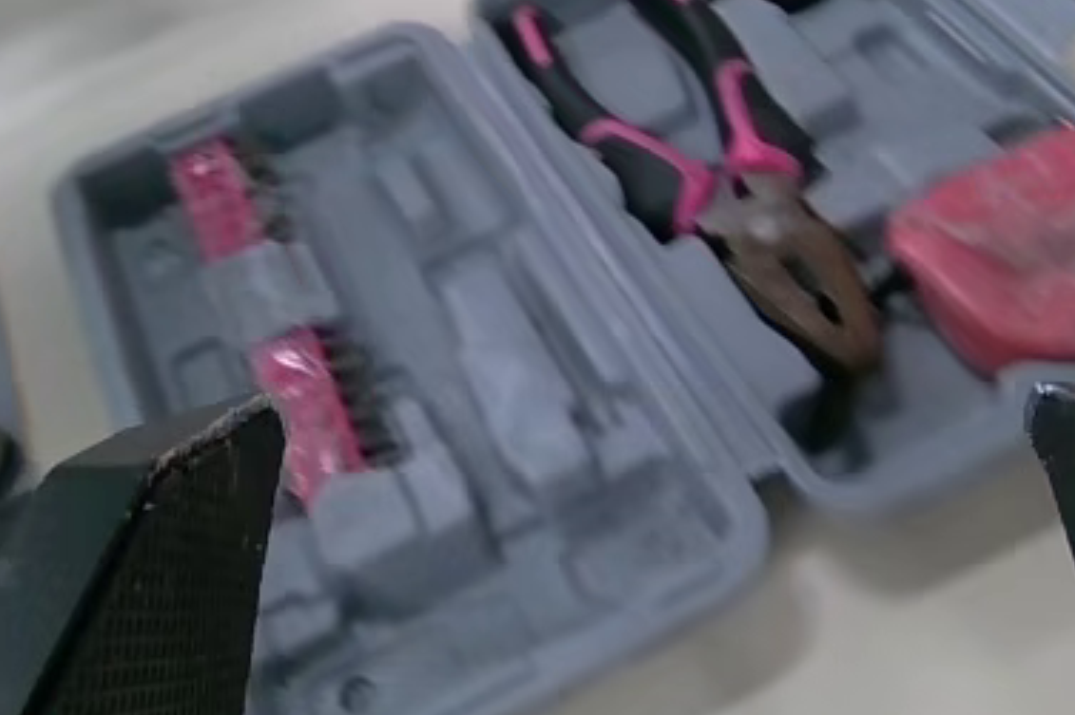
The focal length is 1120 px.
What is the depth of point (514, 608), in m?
0.231
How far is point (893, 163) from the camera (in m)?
0.284
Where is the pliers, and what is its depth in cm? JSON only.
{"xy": [777, 249], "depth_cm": 26.8}
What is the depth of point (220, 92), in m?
0.359
